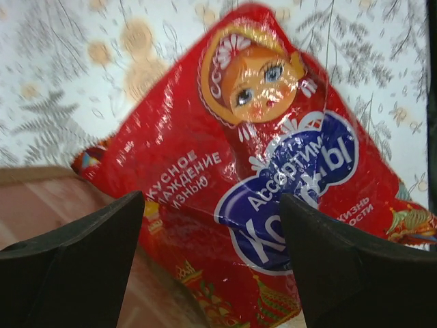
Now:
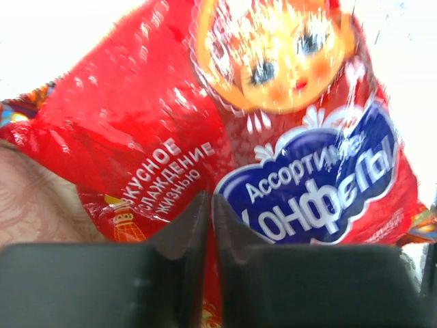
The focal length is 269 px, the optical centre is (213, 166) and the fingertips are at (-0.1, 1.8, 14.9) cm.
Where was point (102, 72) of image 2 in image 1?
[143, 118]
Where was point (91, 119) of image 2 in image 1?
[136, 149]
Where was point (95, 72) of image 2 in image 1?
[139, 118]
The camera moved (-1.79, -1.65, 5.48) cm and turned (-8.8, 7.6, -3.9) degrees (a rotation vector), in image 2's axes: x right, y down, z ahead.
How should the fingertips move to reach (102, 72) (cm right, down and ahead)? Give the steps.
Match in image 1: (143, 118)
Lens distortion: small
Corrected for the turn = (143, 118) rotated by (8.8, -7.6, 3.9) degrees = (105, 64)
Parallax in y = 64 - 72 = -8 px, too small to triangulate
Depth by eye ≈ 13.0 cm
Right of the camera = (x - centre x) × depth / focal length = (102 - 213) × 13.0 / 269 = -5.4 cm
Down from the camera = (y - centre y) × depth / focal length = (72 - 166) × 13.0 / 269 = -4.5 cm
From the fingertips = (right, down, depth) - fingertips = (-5.4, -4.5, 13.0) - (-0.1, 1.8, 14.9) = (-5.3, -6.3, -1.9) cm
Between the fingers? no
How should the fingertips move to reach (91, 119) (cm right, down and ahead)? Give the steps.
Match in image 1: (136, 149)
Lens distortion: too large to triangulate
Depth by eye ≈ 13.0 cm
Right of the camera = (x - centre x) × depth / focal length = (91 - 213) × 13.0 / 269 = -5.9 cm
Down from the camera = (y - centre y) × depth / focal length = (119 - 166) × 13.0 / 269 = -2.3 cm
From the fingertips = (right, down, depth) - fingertips = (-5.9, -2.3, 13.0) - (-0.1, 1.8, 14.9) = (-5.8, -4.1, -1.9) cm
Between the fingers? no
